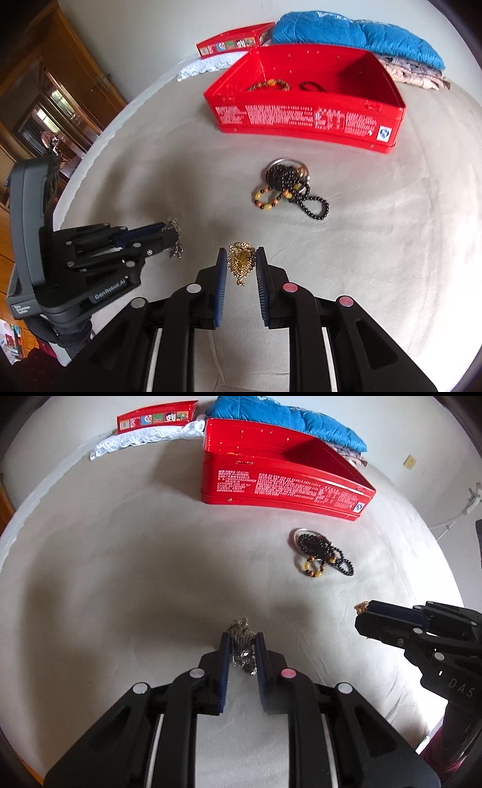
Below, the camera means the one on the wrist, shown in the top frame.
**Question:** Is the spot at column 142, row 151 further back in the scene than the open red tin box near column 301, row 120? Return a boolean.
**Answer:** true

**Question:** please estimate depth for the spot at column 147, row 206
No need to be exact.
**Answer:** Approximately 0.23 m.

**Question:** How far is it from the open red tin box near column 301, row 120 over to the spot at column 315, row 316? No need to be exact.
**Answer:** They're about 0.20 m apart.

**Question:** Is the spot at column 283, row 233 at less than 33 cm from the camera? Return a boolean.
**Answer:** true

